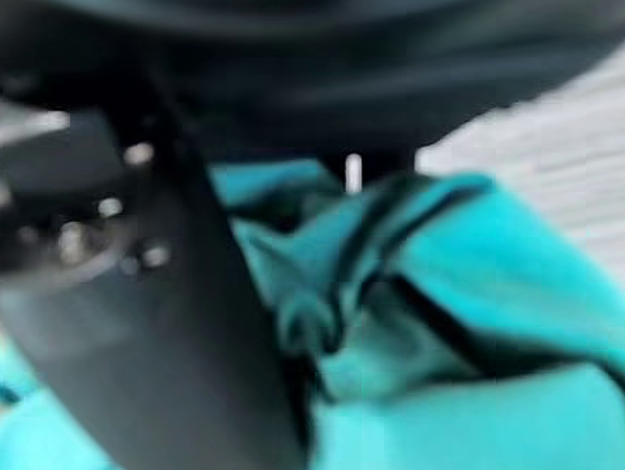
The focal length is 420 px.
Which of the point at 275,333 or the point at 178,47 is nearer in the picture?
the point at 178,47

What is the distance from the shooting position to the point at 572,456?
8.5 cm

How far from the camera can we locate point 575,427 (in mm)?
85

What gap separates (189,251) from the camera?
57mm

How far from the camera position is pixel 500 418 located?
8.4cm

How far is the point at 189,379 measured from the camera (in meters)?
0.06

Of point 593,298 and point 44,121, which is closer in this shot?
point 44,121

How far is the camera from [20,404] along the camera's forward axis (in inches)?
4.45

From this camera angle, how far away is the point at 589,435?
8.5cm

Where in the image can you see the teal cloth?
[499, 441]

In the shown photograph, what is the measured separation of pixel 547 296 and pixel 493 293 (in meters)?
0.01

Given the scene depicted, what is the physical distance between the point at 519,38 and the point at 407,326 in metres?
0.06

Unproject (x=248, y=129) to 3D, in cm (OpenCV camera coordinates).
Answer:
(-1.0, -1.7, 6.8)

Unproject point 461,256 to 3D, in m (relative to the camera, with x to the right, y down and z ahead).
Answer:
(0.032, 0.004, 0.090)

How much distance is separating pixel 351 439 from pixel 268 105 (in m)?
0.07

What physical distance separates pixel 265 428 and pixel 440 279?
0.148 ft

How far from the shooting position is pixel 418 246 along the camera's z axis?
89 mm
